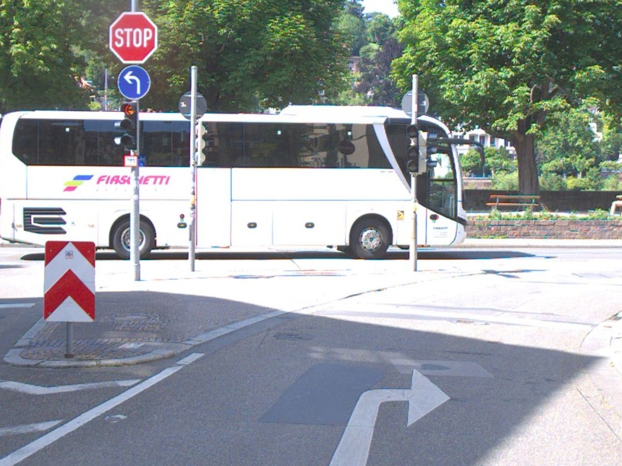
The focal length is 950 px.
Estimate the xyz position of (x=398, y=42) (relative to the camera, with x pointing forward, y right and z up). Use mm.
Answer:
(45807, 4206, 8789)

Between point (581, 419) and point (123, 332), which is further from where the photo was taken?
point (123, 332)

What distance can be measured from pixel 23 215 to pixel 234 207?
5164 mm

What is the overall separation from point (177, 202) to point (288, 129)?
10.9 ft

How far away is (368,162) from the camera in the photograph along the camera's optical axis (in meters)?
24.6

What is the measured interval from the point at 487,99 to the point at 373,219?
17725 millimetres

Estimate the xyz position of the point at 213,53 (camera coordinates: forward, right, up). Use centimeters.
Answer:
(3516, -361, 637)

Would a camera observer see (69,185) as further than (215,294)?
Yes

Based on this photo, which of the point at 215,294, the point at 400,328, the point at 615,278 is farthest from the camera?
the point at 615,278

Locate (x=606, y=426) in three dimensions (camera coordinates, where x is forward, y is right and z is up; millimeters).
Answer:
(7180, 2218, -1388)

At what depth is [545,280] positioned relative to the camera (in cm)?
1964

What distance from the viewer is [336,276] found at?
18.9 metres

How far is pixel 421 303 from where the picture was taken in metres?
15.5

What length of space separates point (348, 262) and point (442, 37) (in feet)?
64.5

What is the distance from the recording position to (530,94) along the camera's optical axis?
38.4 meters

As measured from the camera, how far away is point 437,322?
1316 centimetres

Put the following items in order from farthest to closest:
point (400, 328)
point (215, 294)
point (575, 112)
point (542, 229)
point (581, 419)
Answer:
1. point (575, 112)
2. point (542, 229)
3. point (215, 294)
4. point (400, 328)
5. point (581, 419)

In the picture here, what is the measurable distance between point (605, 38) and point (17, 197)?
29838 mm

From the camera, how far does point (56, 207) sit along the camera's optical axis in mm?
23219

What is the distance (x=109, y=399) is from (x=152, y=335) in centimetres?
317

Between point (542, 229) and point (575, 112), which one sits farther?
point (575, 112)

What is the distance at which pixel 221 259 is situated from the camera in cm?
2439

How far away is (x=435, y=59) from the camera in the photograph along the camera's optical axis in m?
41.5
